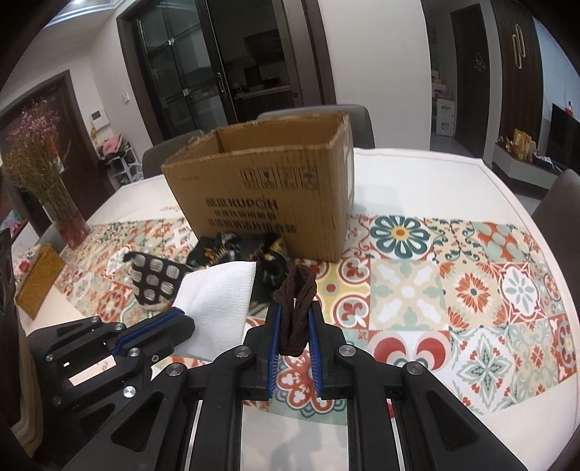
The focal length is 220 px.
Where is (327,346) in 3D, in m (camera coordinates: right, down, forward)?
(0.013, 0.038, 0.081)

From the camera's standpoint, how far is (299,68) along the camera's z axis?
1148 mm

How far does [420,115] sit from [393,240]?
1.241 m

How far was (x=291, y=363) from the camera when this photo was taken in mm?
198

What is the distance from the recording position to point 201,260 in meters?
0.310

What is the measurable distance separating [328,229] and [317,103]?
1.431 m

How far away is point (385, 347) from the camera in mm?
192

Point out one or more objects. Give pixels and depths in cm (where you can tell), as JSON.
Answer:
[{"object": "dark brown twisted hair tie", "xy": [295, 308]}, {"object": "patterned tablecloth", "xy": [453, 283], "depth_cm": 22.0}]

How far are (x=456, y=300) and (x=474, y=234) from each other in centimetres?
13.5

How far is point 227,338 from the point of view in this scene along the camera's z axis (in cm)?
13.1

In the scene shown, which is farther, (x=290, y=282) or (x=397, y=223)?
(x=397, y=223)

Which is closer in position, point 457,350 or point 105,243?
point 457,350

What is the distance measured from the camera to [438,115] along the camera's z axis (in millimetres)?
2312

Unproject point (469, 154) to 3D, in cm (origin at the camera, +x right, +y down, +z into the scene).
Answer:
(228.9, -124.4, 203.8)

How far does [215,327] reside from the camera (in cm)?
13.5

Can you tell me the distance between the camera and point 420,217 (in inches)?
12.23

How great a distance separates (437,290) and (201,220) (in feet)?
1.071

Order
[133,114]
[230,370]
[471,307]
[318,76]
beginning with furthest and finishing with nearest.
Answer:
1. [133,114]
2. [318,76]
3. [471,307]
4. [230,370]
